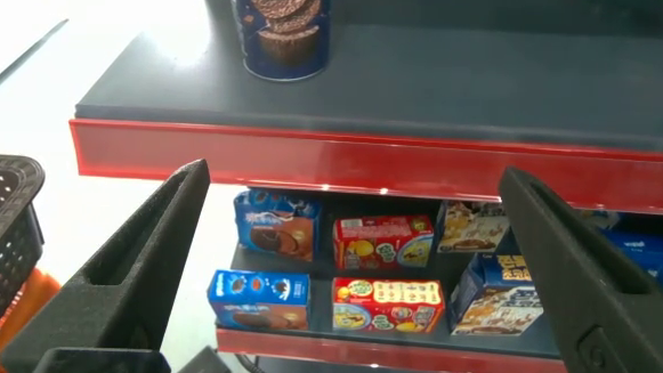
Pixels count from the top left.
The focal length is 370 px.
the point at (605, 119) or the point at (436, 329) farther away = point at (436, 329)
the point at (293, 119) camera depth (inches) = 9
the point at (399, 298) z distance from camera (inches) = 17
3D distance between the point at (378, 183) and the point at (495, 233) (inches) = 15
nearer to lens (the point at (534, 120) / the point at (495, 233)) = point at (534, 120)
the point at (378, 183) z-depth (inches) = 9
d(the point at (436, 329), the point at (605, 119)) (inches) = 14
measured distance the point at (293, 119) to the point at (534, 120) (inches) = 6
